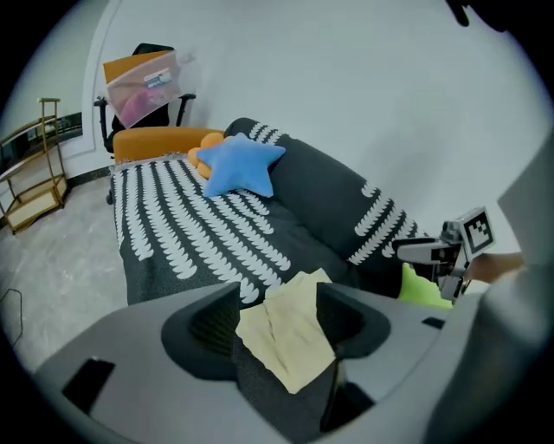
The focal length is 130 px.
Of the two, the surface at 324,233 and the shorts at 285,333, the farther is the surface at 324,233.
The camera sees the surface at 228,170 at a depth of 15.9 inches.
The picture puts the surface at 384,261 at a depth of 15.5 inches.
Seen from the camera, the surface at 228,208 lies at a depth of 15.9 inches.
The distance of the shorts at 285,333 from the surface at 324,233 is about 14.8 inches.
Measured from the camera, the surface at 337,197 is 18.0 inches away.
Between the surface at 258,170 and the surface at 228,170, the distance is 4.1 inches.
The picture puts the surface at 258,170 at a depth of 17.3 inches.
